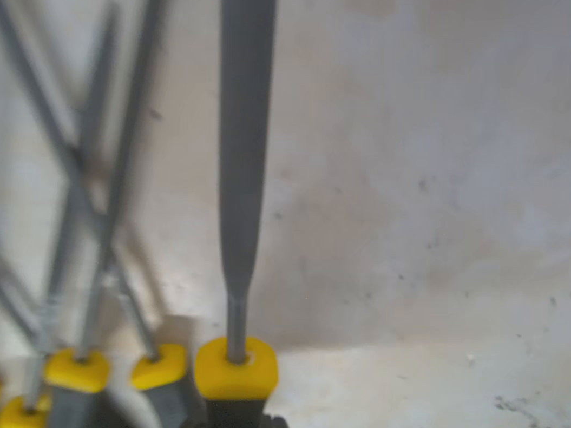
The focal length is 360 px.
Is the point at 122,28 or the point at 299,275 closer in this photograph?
the point at 122,28

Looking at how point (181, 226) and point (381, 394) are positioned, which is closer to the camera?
point (181, 226)

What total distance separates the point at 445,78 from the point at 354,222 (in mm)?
37

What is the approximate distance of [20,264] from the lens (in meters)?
0.098

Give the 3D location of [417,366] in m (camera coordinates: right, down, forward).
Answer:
(0.038, 0.042, 0.115)

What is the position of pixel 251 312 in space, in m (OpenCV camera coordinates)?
(-0.011, 0.027, 0.107)

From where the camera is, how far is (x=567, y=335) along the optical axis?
11.2cm

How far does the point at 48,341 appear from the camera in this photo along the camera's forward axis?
4.21 inches

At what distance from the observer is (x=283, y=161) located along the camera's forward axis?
0.092 m

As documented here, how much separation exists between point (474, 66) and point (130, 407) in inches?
5.30

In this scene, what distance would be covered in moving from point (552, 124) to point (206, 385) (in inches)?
3.79

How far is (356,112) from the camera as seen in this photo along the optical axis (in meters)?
0.089

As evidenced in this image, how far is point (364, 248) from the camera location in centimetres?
10.1

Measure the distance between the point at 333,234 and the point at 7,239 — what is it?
9.3cm

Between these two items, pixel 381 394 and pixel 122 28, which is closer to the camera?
pixel 122 28

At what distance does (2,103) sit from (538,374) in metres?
0.163

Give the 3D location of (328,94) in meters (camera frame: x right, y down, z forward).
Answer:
(0.009, -0.026, 0.087)

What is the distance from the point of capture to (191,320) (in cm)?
10.7

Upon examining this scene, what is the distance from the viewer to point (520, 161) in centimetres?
9.5

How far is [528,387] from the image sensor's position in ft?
0.389

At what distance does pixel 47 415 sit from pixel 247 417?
2.80 inches
